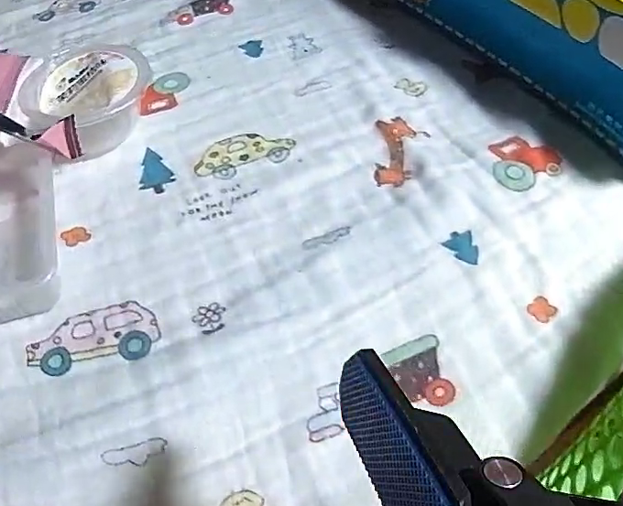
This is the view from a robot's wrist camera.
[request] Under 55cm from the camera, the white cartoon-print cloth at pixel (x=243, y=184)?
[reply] yes
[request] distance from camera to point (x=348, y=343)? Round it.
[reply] approx. 21cm
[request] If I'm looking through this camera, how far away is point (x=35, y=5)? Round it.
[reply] approx. 37cm
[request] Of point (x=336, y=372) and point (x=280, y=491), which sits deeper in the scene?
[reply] point (x=336, y=372)
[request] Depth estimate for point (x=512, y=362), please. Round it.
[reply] approx. 21cm
